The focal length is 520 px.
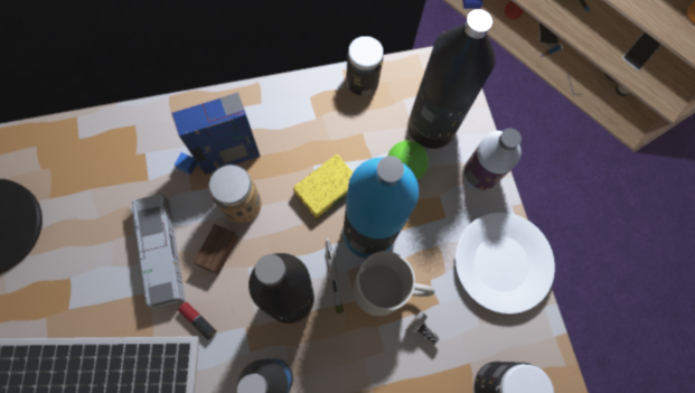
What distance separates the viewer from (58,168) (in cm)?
87.8

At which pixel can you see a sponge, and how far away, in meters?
(323,186), 0.851 meters

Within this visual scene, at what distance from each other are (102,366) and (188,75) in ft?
2.37

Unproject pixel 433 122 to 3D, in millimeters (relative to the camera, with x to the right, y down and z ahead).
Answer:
(138, -117, 815)

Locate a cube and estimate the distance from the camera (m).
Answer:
[186, 164], 0.862 m

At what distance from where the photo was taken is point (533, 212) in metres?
1.68

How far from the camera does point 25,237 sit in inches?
32.68

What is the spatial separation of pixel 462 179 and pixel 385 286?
0.23 m

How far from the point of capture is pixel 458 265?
2.721ft

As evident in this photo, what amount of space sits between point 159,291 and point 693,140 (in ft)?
5.99

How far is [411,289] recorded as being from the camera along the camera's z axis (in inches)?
29.14

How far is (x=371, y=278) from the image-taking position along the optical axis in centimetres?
83.8

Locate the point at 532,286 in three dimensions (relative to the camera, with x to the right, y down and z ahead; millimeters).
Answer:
(302, 146, 836)

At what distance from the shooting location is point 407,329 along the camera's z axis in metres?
0.79

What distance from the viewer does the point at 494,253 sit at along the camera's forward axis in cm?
85.6

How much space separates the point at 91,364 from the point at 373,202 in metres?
0.49

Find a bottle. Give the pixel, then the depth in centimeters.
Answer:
(452, 81), 68.9 centimeters
